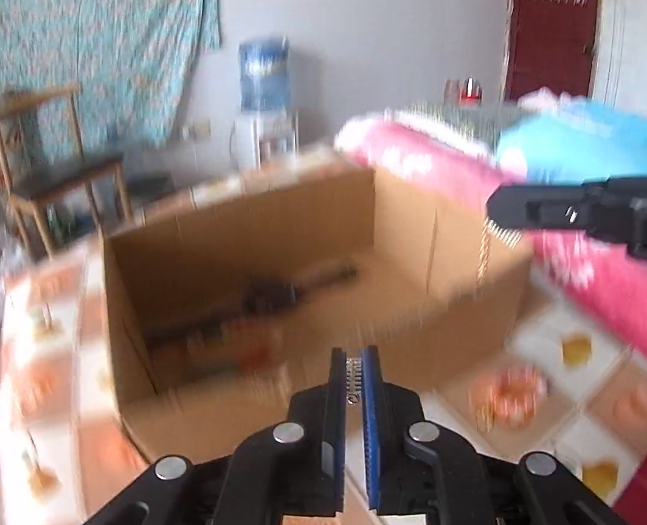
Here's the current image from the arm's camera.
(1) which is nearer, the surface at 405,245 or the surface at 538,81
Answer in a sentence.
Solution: Between the surface at 405,245 and the surface at 538,81, the one more in the foreground is the surface at 405,245.
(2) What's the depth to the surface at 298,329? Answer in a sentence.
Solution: From the lens, the surface at 298,329 is about 34.5 centimetres away.
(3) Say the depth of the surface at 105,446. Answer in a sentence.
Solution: The estimated depth of the surface at 105,446 from the camera is 23.6 centimetres.
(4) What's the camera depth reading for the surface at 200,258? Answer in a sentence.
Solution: The distance from the camera to the surface at 200,258 comes out to 35.8 centimetres.
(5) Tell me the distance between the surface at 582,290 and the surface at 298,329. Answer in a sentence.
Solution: distance from the surface at 582,290 to the surface at 298,329 is roughly 35.0 centimetres
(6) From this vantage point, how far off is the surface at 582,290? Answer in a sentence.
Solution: The surface at 582,290 lies at roughly 38.7 centimetres from the camera.
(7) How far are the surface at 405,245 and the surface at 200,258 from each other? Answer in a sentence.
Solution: The 3D distance between the surface at 405,245 and the surface at 200,258 comes to 21.8 centimetres.
